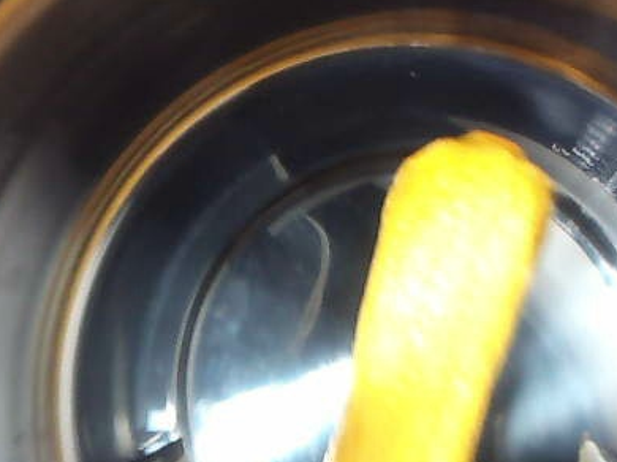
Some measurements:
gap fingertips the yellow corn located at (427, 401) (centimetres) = 2
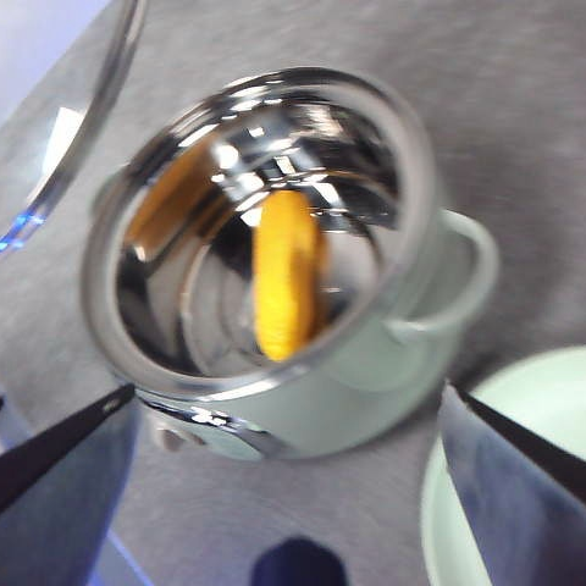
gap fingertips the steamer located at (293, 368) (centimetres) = 14
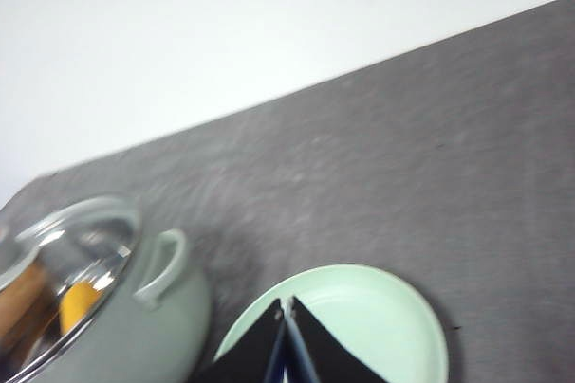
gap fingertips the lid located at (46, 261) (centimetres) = 43
